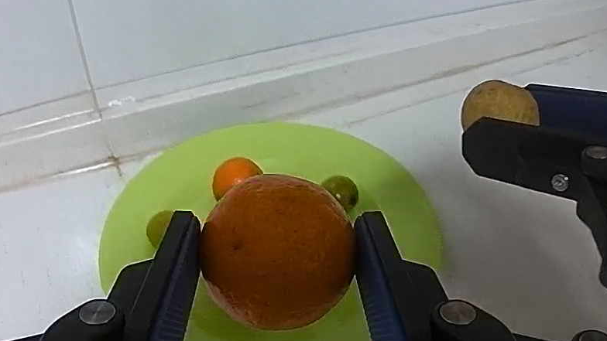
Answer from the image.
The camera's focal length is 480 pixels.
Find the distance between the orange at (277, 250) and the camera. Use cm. Estimated at 11 cm.
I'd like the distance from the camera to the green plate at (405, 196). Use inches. Estimated at 12 in.
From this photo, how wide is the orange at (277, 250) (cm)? roughly 4 cm
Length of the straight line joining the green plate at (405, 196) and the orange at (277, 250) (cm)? approx 23 cm
